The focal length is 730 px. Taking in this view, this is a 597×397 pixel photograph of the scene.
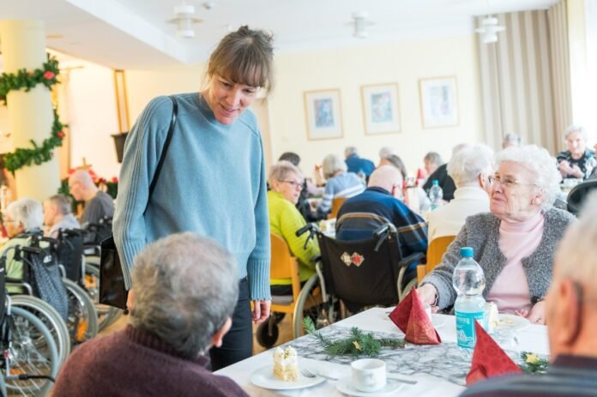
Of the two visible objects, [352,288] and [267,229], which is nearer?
[267,229]

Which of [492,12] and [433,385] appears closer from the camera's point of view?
[433,385]

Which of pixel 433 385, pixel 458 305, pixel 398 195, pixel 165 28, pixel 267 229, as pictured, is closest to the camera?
pixel 433 385

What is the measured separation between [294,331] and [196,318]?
2.92 meters

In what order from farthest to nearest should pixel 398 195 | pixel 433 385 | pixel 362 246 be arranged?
pixel 398 195 → pixel 362 246 → pixel 433 385

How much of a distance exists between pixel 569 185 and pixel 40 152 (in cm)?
497

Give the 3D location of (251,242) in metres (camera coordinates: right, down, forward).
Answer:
(-0.14, 0.13, 2.24)

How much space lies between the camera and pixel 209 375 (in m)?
1.27

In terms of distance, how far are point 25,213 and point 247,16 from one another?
5595mm

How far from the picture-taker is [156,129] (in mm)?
2014

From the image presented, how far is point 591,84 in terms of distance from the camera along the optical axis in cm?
1005

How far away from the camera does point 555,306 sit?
2.90 ft

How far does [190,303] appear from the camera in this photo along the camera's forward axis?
122cm

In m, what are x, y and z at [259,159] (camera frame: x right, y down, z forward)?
(-0.12, -0.12, 2.31)

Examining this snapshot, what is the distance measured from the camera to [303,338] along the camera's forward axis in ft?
6.70

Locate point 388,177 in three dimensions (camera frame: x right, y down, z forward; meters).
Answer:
(0.55, -0.13, 4.47)

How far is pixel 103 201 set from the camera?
659 centimetres

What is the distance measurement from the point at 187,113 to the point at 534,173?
134cm

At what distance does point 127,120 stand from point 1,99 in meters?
5.27

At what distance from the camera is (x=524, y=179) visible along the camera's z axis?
2680 millimetres

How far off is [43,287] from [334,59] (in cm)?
844

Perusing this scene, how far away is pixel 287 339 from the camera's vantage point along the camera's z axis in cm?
505

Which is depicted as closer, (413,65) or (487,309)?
(487,309)
